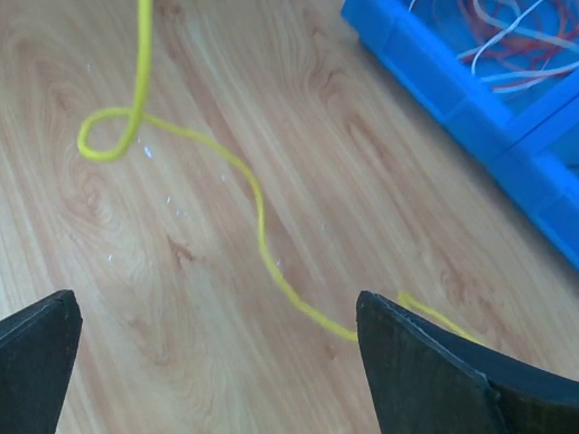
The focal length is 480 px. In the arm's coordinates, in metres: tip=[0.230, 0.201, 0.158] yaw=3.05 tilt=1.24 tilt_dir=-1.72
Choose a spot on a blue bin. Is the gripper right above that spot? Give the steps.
Blue bin: at (533, 134)
Going straight down, the gripper lands at: (177, 366)
Gap right in the image ≈ 0.207 m
Gap up in the image ≈ 0.129 m
Image right, in the arm's axes = (cos(yaw), sin(yaw)) = (cos(3.05), sin(3.05)) = (-0.996, 0.091)
Image up, in the arm's axes = (-sin(yaw), cos(yaw)) = (-0.091, -0.996)
Move = gap right * image right + gap up * image up = 0.207 * (-0.996, 0.091) + 0.129 * (-0.091, -0.996) = (-0.218, -0.110) m
Target = tip + move = (0.230, 0.201) + (-0.218, -0.110) = (0.012, 0.091) m
Length of the move = sqrt((-0.218)^2 + (-0.110)^2) = 0.244 m
Lined up (within 0.02 m)? 0.244 >= 0.02, so no
